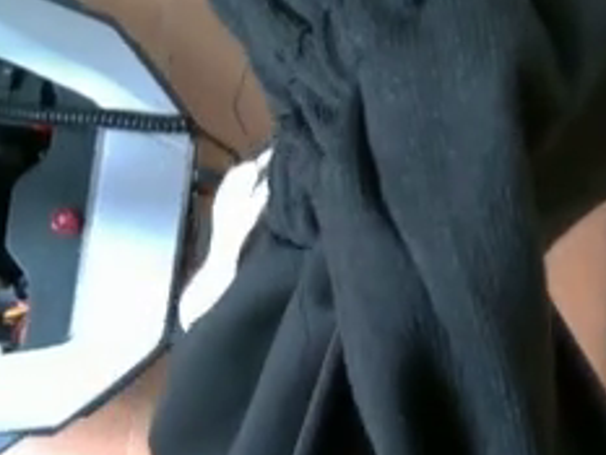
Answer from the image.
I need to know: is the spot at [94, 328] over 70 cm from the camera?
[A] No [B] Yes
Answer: B
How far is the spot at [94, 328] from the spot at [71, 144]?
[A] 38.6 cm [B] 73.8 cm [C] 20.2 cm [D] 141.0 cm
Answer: C
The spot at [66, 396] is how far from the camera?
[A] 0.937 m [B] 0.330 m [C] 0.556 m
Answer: A
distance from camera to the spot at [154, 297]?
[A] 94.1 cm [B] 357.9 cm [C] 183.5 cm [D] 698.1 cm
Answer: A
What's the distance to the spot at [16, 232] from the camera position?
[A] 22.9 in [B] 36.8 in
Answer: B
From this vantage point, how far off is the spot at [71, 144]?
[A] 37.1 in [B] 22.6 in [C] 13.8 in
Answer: A
